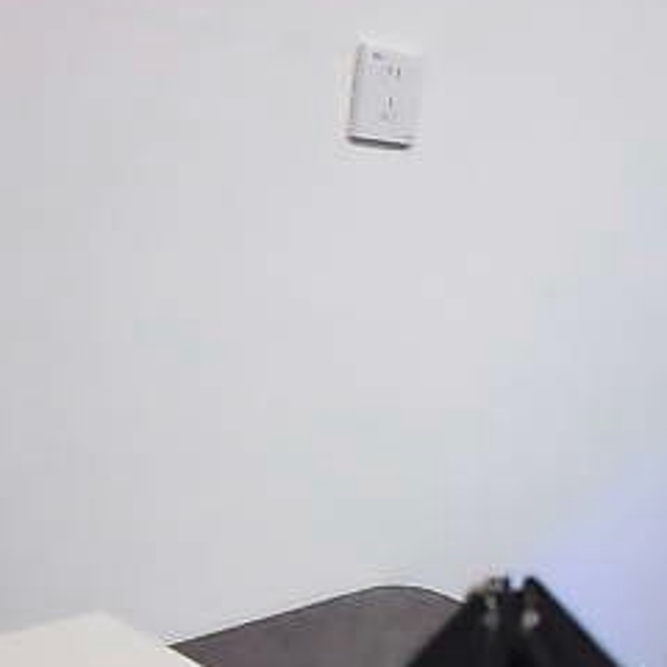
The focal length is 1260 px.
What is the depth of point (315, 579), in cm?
128.8
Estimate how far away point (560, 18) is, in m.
1.413
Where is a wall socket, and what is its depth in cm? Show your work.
Pixel: (384, 95)
Endpoints: (379, 145), (391, 48)
Apparent size = √((391 - 379)² + (145 - 48)²) = 98 px
Actual size ≈ 9.2 cm
Depth = focal length · actual size / apparent size = 1260 · 9.2 / 98 = 118.3 cm
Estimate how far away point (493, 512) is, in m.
1.526
